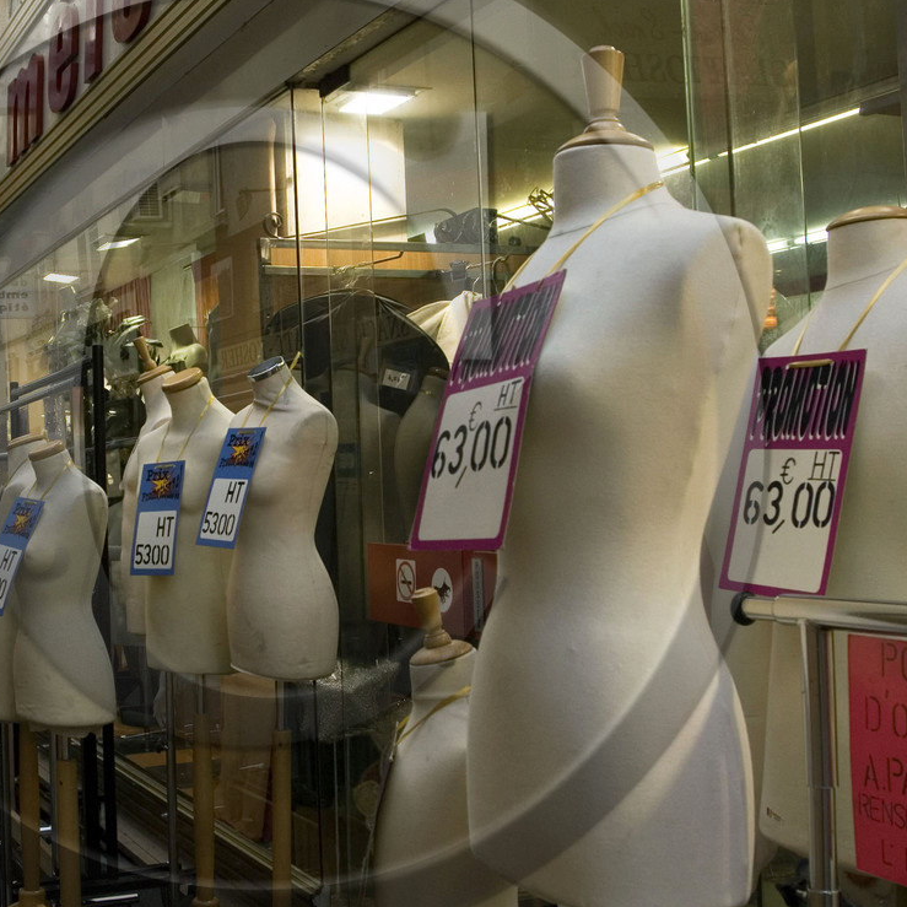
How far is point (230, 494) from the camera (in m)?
3.454
